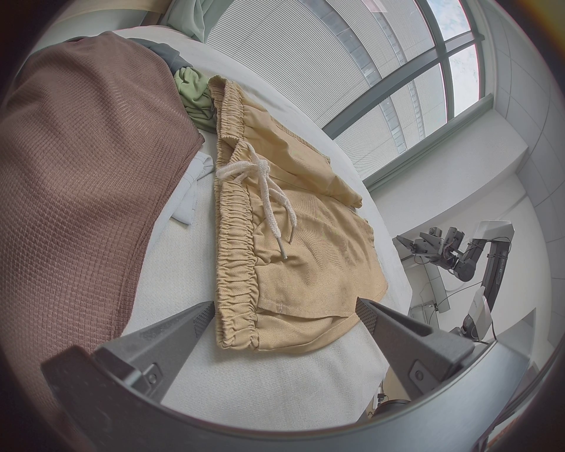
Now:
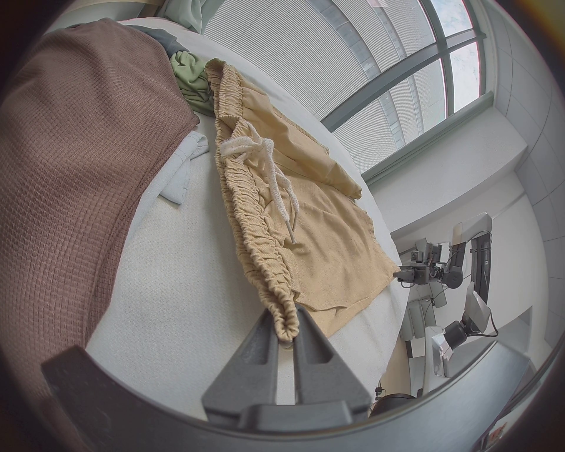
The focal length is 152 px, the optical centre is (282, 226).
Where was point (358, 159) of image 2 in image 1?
[359, 166]
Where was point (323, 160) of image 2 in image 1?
[323, 174]
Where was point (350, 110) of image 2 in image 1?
[351, 117]
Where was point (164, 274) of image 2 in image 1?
[178, 289]
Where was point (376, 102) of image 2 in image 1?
[377, 108]
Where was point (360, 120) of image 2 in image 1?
[361, 126]
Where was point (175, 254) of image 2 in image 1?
[187, 271]
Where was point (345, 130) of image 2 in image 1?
[346, 136]
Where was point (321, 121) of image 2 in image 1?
[323, 128]
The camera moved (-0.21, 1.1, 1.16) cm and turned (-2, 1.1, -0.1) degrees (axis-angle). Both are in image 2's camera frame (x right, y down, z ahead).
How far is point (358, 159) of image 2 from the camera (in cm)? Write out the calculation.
Same point in image 1: (359, 166)
Lens distortion: too large to triangulate
Depth by eye ≈ 169.6 cm
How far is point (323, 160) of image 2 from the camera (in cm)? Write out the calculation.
Same point in image 1: (323, 174)
Lens distortion: small
With the camera's turn undone = (323, 174) rotated by (2, -1.1, 0.1) degrees = (320, 168)
Shift in y = 168 − 160 = 8 px, too small to triangulate
Depth by eye ≈ 23.0 cm
